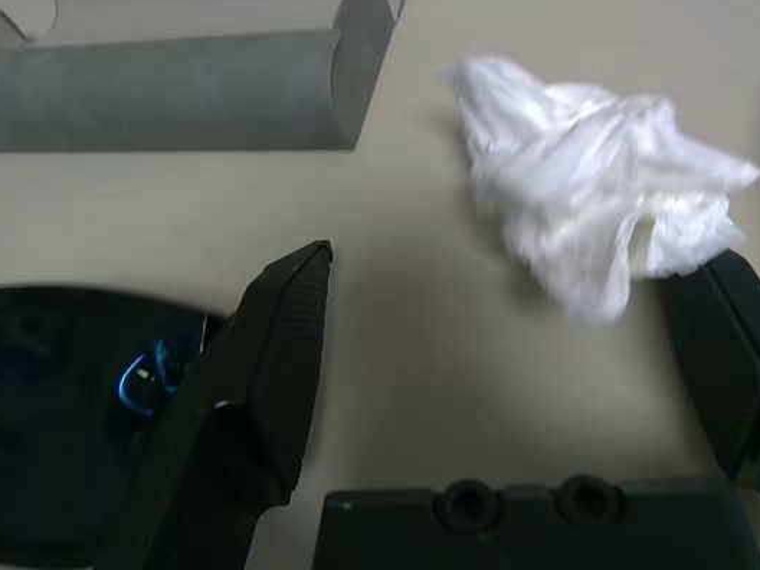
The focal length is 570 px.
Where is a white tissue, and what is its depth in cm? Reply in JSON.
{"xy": [605, 199], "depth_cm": 11.5}
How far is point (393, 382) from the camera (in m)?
0.12
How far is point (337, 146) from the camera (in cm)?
15.8
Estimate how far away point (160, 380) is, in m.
0.12
